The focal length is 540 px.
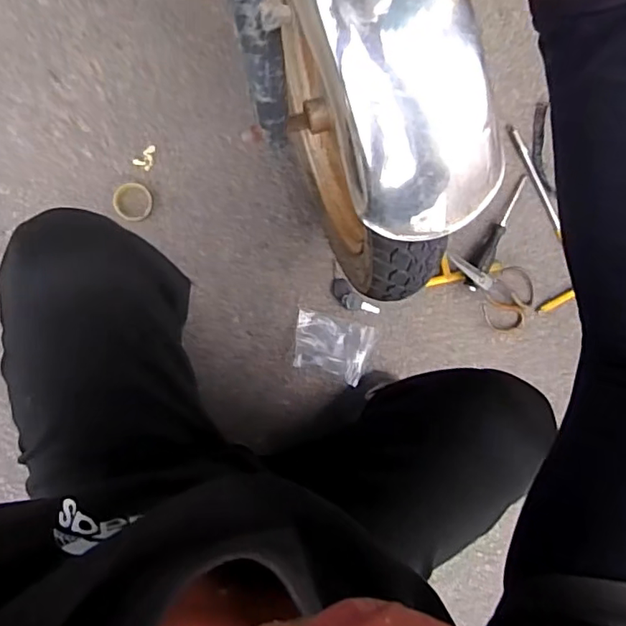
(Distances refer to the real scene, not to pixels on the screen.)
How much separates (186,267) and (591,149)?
668 mm

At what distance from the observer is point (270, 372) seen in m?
0.85

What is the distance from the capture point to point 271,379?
0.85m

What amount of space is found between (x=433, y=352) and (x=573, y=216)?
0.63 m

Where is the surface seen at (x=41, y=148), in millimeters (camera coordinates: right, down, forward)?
(-385, -234, 773)

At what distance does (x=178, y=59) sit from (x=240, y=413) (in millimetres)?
532

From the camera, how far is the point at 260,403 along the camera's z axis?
2.777 feet

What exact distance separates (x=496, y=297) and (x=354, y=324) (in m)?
0.25

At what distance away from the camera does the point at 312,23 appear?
0.38 m

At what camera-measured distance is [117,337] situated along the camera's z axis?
456mm

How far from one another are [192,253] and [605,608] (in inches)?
27.42

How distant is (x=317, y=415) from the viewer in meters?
0.87

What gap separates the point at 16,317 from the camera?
45.9 centimetres

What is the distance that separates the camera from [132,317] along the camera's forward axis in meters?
0.46

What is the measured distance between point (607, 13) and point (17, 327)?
0.46 m

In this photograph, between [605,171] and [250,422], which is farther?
[250,422]

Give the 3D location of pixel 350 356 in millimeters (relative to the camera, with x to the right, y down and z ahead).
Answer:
(58, 67, 838)

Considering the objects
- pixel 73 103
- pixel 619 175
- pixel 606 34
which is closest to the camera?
pixel 606 34

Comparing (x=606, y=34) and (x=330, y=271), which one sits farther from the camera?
(x=330, y=271)

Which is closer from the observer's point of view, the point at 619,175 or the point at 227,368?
the point at 619,175

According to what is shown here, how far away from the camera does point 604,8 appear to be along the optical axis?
182mm

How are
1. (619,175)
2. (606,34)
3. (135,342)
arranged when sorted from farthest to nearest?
(135,342) > (619,175) > (606,34)

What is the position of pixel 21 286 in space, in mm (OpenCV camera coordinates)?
(-237, -22, 442)
